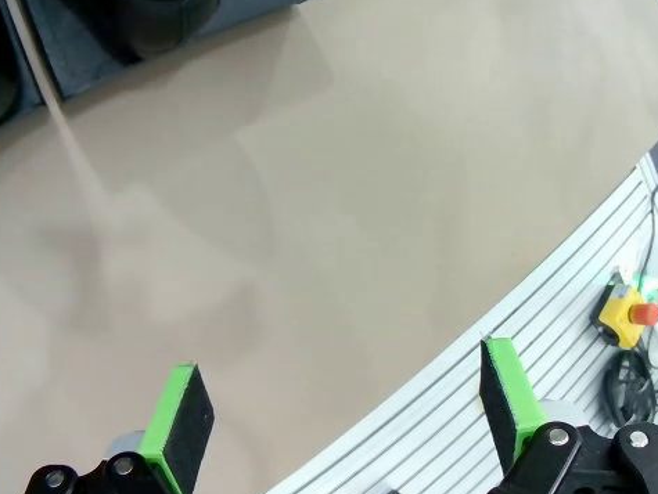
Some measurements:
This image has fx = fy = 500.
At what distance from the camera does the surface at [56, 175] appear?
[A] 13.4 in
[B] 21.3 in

A

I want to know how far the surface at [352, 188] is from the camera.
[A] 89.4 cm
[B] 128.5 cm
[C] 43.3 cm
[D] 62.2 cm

C

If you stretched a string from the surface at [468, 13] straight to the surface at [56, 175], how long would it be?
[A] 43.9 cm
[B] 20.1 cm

A

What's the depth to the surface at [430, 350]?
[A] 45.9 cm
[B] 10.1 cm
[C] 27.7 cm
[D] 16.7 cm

A

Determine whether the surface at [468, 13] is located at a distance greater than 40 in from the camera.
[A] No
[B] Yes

A

